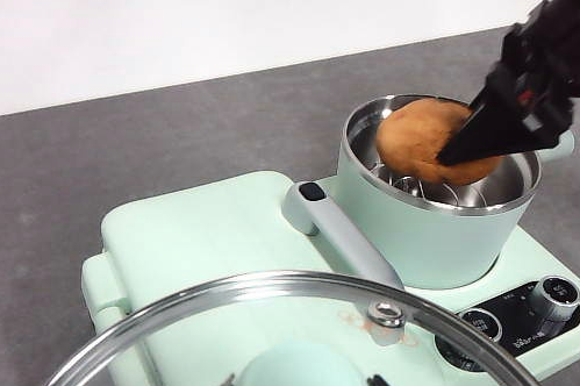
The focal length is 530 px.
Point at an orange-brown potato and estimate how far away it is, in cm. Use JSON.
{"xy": [410, 138], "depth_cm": 41.1}
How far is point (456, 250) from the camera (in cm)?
39.5
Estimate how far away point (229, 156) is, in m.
0.617
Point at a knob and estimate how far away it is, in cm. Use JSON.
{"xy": [555, 295], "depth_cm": 41.2}
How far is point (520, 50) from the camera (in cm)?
35.2
